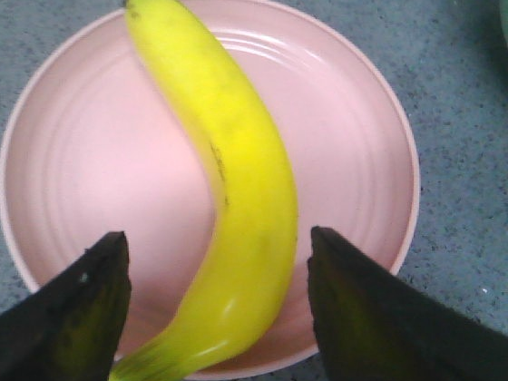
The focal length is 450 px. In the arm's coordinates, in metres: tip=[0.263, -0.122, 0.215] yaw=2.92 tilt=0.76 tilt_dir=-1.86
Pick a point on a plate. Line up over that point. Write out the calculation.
Plate: pixel (73, 165)
Spot straight below the gripper: (201, 302)
Offset right in the image ≈ -0.066 m
Offset up in the image ≈ 0.068 m
Image right, in the arm's axes = (cos(yaw), sin(yaw)) = (cos(2.92), sin(2.92)) = (-0.976, 0.220)
Image up, in the arm's axes = (-sin(yaw), cos(yaw)) = (-0.220, -0.976)
Move = offset right × image right + offset up × image up = -0.066 × (-0.976, 0.220) + 0.068 × (-0.220, -0.976) = (0.049, -0.081) m
Goal = tip + move = (0.263, -0.122) + (0.049, -0.081) = (0.312, -0.203) m
Length of the move = √(0.049² + (-0.081)²) = 0.095 m
Lined up already (within 0.02 m)? 0.095 ≥ 0.02, so no
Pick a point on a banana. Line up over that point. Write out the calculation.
Banana: pixel (232, 173)
Spot straight below the gripper: (201, 302)
Offset right in the image ≈ 0.012 m
Offset up in the image ≈ 0.053 m
Image right, in the arm's axes = (cos(yaw), sin(yaw)) = (cos(2.92), sin(2.92)) = (-0.976, 0.220)
Image up, in the arm's axes = (-sin(yaw), cos(yaw)) = (-0.220, -0.976)
Move = offset right × image right + offset up × image up = 0.012 × (-0.976, 0.220) + 0.053 × (-0.220, -0.976) = (-0.023, -0.049) m
Goal = tip + move = (0.263, -0.122) + (-0.023, -0.049) = (0.240, -0.171) m
Length of the move = √((-0.023)² + (-0.049)²) = 0.054 m
Lined up already (within 0.02 m)? 0.054 ≥ 0.02, so no
